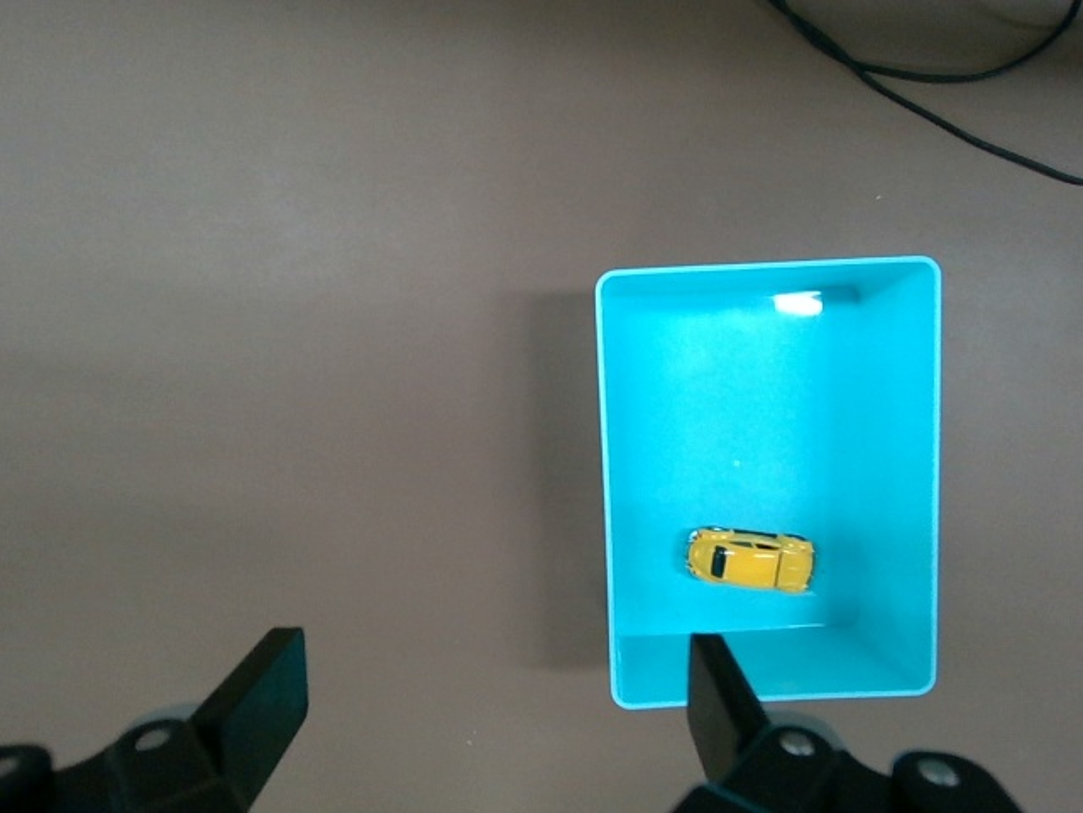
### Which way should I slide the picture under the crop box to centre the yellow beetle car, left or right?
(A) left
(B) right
A

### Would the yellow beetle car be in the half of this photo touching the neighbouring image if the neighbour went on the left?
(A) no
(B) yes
A

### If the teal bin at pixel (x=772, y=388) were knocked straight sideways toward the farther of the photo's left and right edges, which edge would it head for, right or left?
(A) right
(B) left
B

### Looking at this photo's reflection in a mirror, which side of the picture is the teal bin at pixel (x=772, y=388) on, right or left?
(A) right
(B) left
B

